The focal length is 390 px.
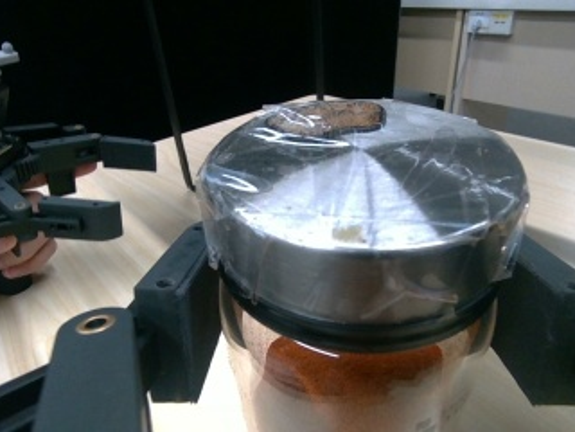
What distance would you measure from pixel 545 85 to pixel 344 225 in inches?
65.84

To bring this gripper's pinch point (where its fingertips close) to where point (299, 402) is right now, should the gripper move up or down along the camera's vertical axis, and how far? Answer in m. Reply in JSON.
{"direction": "down", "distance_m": 0.030}

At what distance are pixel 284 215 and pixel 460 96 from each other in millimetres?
1787

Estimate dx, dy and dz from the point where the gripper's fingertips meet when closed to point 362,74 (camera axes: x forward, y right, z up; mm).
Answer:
(1275, 252, 513)

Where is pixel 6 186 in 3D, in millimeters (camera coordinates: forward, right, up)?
(247, -171, 18)

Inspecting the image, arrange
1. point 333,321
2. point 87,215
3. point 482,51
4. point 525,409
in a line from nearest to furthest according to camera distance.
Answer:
point 333,321 < point 525,409 < point 87,215 < point 482,51

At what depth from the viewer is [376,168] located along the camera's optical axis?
0.077 metres

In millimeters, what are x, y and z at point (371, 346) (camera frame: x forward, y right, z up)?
(69, 15, -23)

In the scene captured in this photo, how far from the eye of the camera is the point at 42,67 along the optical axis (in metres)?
0.936

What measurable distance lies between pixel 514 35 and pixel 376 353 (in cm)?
168.4

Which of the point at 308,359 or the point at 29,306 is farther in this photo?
the point at 29,306

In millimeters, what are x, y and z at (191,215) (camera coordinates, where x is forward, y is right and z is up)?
(388, -93, 1)

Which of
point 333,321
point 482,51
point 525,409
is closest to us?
point 333,321

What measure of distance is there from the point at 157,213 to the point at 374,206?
357mm

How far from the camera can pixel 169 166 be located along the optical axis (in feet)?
1.620

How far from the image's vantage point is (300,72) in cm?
132.1

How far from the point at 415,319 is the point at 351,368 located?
0.049 feet

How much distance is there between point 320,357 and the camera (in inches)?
2.81

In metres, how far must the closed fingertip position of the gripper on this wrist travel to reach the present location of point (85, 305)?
0.248

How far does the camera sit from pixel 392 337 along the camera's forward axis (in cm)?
6.8

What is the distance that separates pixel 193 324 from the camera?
0.081 m

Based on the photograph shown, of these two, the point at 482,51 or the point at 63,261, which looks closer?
the point at 63,261

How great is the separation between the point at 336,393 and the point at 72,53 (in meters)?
1.107

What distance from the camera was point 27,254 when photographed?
0.293 m

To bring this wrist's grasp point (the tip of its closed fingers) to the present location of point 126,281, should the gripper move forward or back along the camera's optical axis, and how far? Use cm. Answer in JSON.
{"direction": "forward", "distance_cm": 19.9}

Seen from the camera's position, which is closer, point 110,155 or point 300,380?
point 300,380

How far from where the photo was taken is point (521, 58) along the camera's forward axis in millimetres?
1388
